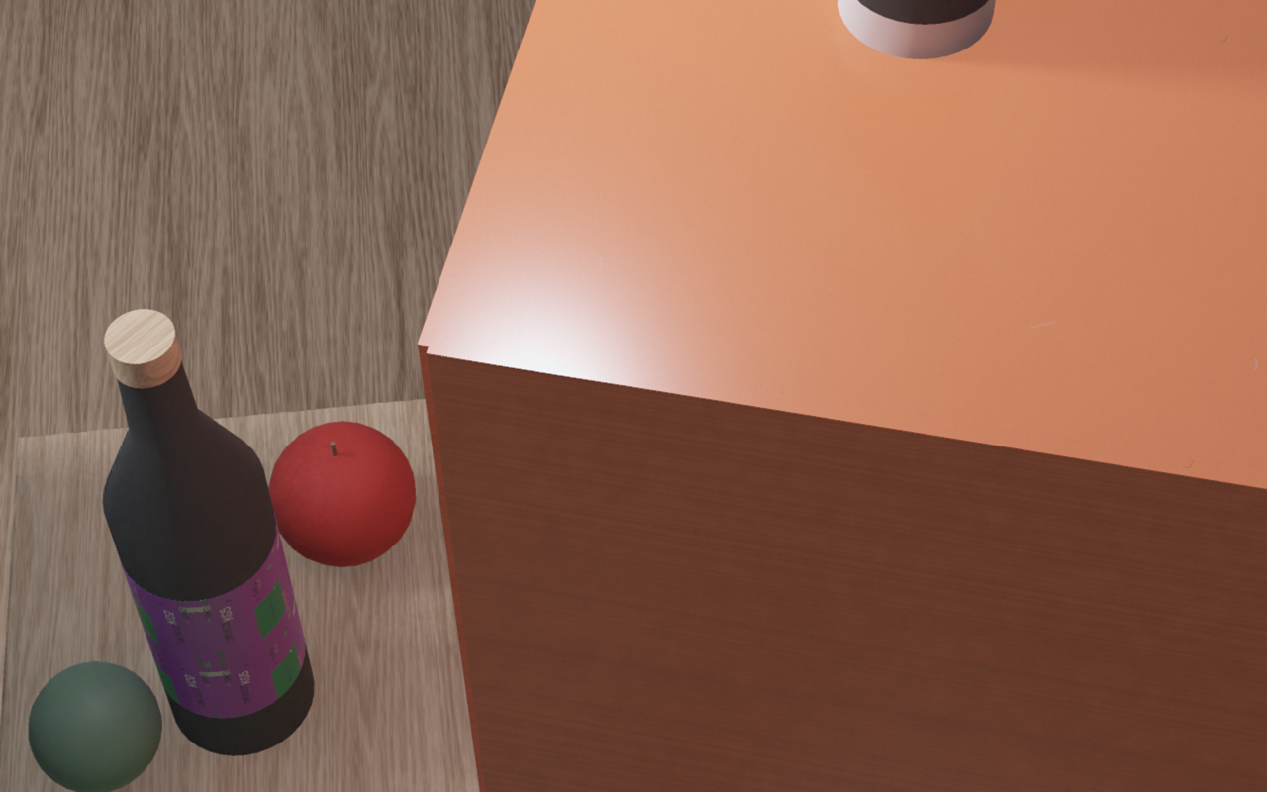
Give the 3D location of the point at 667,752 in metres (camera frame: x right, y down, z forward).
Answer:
(0.012, 0.125, 0.811)

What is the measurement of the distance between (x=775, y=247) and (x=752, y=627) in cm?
12.9

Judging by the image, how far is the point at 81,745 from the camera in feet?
3.757

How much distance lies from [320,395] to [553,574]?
1671mm

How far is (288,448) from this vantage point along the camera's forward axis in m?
1.247

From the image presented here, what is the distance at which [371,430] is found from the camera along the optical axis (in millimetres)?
1254

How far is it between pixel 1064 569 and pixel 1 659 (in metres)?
1.693

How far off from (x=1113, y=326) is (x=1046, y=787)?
19.0 cm

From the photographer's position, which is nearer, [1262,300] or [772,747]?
[1262,300]

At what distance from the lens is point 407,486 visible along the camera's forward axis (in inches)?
49.04

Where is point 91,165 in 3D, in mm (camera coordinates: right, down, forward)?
(-603, -256, 2577)

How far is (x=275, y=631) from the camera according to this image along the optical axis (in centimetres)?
114.0

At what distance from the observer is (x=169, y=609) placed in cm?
109.4

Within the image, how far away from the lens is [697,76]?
721mm

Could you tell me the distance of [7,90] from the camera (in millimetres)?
2650

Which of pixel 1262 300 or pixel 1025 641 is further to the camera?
pixel 1025 641

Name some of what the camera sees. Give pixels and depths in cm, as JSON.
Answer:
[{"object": "ball", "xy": [95, 727], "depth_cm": 114.6}]

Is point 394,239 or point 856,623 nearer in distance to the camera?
point 856,623
